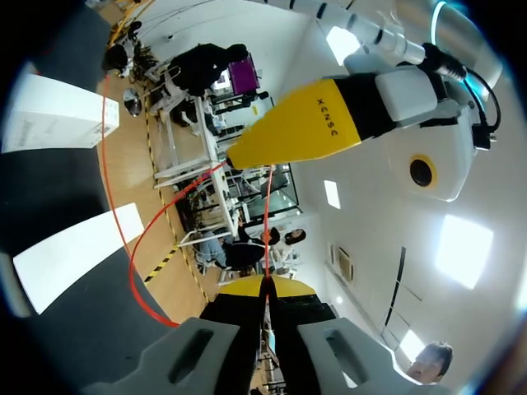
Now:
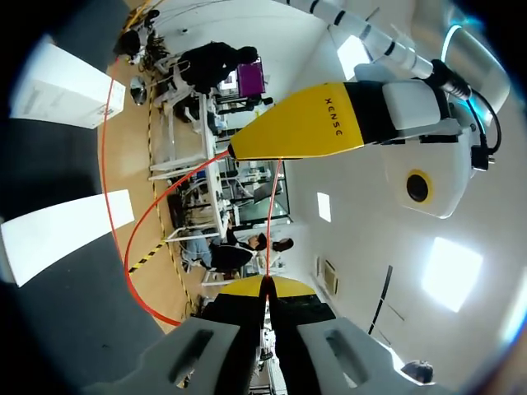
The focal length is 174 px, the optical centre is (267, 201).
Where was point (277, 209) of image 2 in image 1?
[286, 201]
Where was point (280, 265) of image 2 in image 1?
[294, 256]
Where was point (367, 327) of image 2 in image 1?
[386, 310]
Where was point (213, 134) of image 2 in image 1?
[213, 135]
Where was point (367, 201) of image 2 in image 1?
[374, 184]
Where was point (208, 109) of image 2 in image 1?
[205, 111]
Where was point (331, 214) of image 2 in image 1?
[340, 200]
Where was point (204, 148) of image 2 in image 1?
[206, 150]
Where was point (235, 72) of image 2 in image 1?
[226, 71]
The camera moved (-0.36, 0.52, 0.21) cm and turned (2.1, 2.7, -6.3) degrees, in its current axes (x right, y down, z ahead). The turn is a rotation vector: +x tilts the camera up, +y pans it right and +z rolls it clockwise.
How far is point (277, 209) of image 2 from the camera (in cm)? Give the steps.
Same point in image 1: (286, 201)
Lens distortion: small
Without the rotation = (286, 201) rotated by (-2.1, -2.7, 6.3) degrees = (277, 209)
Shift in x = 277 - 277 = 0 px, too small to triangulate
Depth by eye ≈ 620.4 cm
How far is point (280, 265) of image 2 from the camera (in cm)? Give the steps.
Same point in image 1: (294, 256)
Lens distortion: small
Without the rotation = (294, 256) rotated by (-2.1, -2.7, 6.3) degrees = (279, 265)
Shift in x = 279 - 280 = -1 px, too small to triangulate
Depth by eye ≈ 475.9 cm
